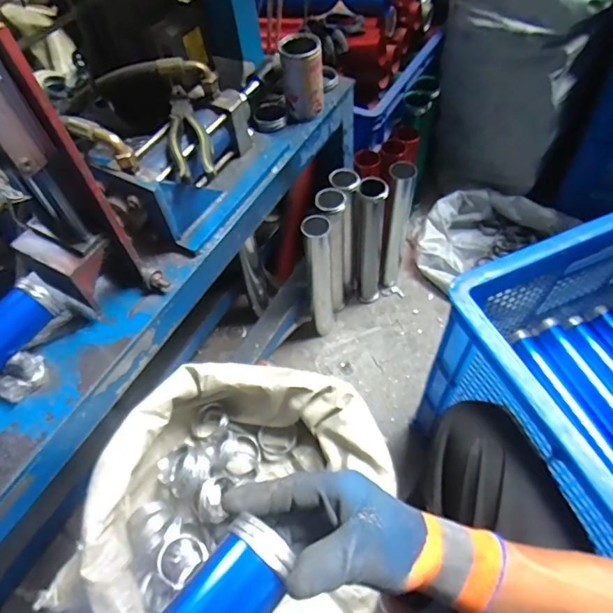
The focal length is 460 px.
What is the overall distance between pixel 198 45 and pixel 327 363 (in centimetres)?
68.2

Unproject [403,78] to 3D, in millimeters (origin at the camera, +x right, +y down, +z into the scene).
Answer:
(209, -494, 1006)

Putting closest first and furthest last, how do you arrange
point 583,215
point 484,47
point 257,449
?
point 257,449, point 484,47, point 583,215

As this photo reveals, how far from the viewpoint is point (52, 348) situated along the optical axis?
567 millimetres

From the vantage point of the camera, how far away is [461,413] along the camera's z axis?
0.581m

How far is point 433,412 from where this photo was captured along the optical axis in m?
0.841

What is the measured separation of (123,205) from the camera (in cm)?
57.9

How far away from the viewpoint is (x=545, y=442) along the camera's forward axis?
0.515 m

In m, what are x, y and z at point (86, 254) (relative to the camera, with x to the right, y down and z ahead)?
(-0.243, -0.058, 0.515)

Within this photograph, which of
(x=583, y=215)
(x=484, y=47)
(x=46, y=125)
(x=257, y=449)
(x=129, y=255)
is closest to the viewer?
(x=46, y=125)

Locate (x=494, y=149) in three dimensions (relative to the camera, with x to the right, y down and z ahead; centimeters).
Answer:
(46.4, -38.8, 114.4)

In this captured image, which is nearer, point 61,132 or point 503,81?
point 61,132

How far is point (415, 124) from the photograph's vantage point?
3.354 ft

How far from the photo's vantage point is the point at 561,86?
990mm

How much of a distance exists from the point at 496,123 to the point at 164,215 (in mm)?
869

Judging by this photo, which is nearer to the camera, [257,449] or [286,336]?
[257,449]

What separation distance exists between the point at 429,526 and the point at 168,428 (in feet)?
1.541

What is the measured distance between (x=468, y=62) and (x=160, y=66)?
0.738 meters

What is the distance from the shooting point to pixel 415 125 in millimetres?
1018

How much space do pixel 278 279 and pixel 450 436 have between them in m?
0.644

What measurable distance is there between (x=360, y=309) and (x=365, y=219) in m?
0.291

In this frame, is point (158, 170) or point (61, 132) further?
point (158, 170)

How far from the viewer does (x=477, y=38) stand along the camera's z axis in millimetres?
1001
